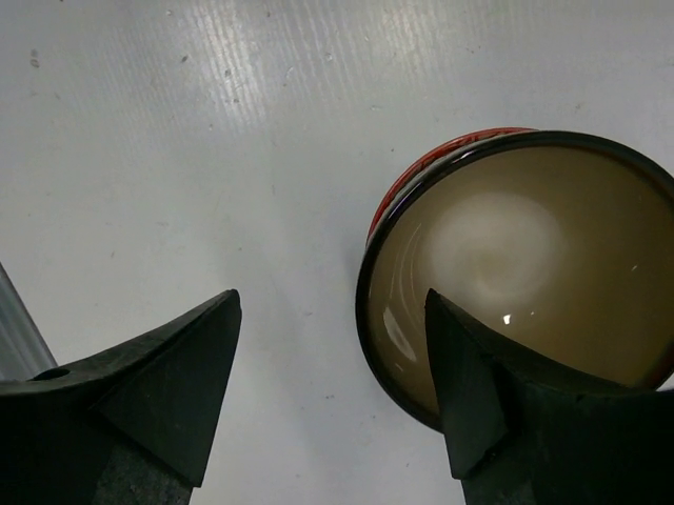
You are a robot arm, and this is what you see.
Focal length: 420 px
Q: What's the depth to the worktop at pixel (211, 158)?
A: 233 mm
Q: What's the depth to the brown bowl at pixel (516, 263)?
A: 192 mm
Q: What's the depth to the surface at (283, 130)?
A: 226 mm
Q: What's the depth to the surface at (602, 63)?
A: 204 mm
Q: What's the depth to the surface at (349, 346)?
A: 264 mm
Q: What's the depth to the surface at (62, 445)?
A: 59 mm
